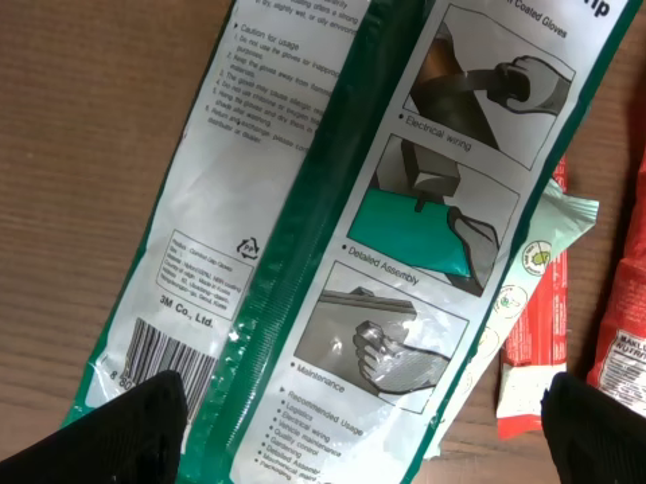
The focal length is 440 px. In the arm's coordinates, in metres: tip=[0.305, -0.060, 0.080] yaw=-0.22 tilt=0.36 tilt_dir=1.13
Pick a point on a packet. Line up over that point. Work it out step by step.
Packet: at (372, 242)
Going straight down, the gripper lands at: (345, 322)
Offset right in the picture ≈ 0.009 m
Offset up in the picture ≈ 0.028 m
Picture right, in the arm's axes = (cos(yaw), sin(yaw)) = (cos(-0.22), sin(-0.22)) = (0.976, -0.218)
Picture up, in the arm's axes = (-sin(yaw), cos(yaw)) = (0.218, 0.976)
Move = offset right · picture right + offset up · picture up = 0.009 · (0.976, -0.218) + 0.028 · (0.218, 0.976) = (0.015, 0.025) m
Target = tip + move = (0.305, -0.060) + (0.015, 0.025) = (0.320, -0.035) m
Distance to move = √(0.015² + 0.025²) = 0.029 m
Already lined up (within 0.02 m)? 0.029 ≥ 0.02, so no
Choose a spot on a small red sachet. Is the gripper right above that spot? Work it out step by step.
Small red sachet: at (533, 363)
Going straight down, the gripper lands at: (345, 322)
Offset right in the picture ≈ 0.082 m
Offset up in the picture ≈ -0.026 m
Picture right, in the arm's axes = (cos(yaw), sin(yaw)) = (cos(-0.22), sin(-0.22)) = (0.976, -0.218)
Picture up, in the arm's axes = (-sin(yaw), cos(yaw)) = (0.218, 0.976)
Move = offset right · picture right + offset up · picture up = 0.082 · (0.976, -0.218) + (-0.026) · (0.218, 0.976) = (0.074, -0.043) m
Target = tip + move = (0.305, -0.060) + (0.074, -0.043) = (0.379, -0.103) m
Distance to move = √(0.074² + (-0.043)²) = 0.086 m
Lined up (within 0.02 m)? 0.086 ≥ 0.02, so no
